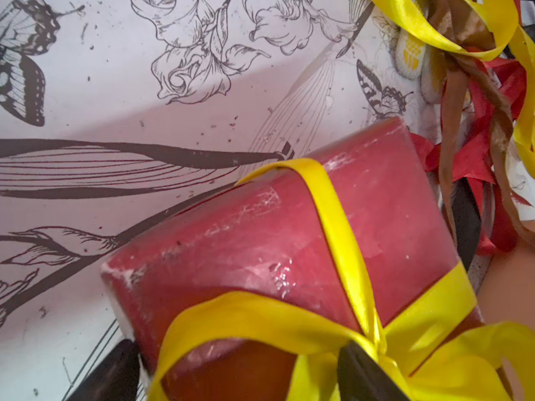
Prompt: With the tied yellow satin ribbon bow at pixel (446, 375) fixed, is moving the gripper to the right what it would take to align them?
Response: Yes.

Prompt: With a reach of 20 mm from the fingertips, would the gripper be unable to touch the dark red glossy-paper gift box at pixel (248, 241) without moving the arm?
Response: Yes.

Prompt: Considering only the vertical axis of the image, is the tied yellow satin ribbon bow at pixel (446, 375) down or up from the dark red glossy-paper gift box at pixel (248, 241)?
Response: down

